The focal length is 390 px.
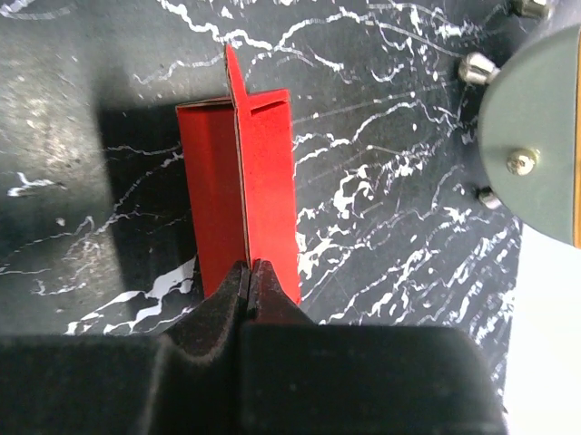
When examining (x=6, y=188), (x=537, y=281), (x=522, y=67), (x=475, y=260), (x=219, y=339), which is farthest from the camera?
(x=537, y=281)

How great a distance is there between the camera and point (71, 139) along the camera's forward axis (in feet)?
0.524

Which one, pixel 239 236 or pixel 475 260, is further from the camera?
pixel 475 260

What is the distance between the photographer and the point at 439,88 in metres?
0.347

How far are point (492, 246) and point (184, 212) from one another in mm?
441

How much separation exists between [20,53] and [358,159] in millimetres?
212

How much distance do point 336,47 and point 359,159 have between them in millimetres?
80

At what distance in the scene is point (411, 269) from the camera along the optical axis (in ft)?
1.247

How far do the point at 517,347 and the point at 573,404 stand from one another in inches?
4.25

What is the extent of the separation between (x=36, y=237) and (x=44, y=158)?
0.110 ft

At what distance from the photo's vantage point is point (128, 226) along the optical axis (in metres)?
0.184

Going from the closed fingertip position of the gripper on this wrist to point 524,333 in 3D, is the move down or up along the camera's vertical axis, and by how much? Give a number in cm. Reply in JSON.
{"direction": "down", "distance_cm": 17.1}

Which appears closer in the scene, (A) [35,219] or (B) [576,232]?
(A) [35,219]

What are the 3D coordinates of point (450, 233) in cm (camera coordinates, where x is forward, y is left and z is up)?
(42.0, -16.8, -1.7)

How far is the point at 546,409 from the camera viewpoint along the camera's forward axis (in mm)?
670

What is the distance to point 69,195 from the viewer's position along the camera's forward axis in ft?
0.536

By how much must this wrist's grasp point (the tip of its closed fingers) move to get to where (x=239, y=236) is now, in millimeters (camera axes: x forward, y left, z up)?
(8, 6, 12)

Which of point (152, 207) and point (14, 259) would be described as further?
point (152, 207)

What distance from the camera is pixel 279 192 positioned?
0.189 meters

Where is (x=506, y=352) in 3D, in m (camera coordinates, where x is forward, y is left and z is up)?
(0.655, -0.353, -0.223)

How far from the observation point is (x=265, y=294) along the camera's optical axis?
4.03 inches

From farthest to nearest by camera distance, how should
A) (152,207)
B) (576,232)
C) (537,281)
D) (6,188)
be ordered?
(537,281) → (576,232) → (152,207) → (6,188)

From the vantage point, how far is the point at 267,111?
0.165 meters

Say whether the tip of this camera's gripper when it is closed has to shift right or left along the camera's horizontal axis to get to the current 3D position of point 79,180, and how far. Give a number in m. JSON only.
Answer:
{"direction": "left", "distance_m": 0.076}

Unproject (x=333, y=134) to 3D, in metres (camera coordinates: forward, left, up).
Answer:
(0.268, -0.029, 0.056)

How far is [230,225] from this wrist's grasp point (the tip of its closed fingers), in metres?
0.020

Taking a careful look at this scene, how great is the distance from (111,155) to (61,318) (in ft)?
0.253
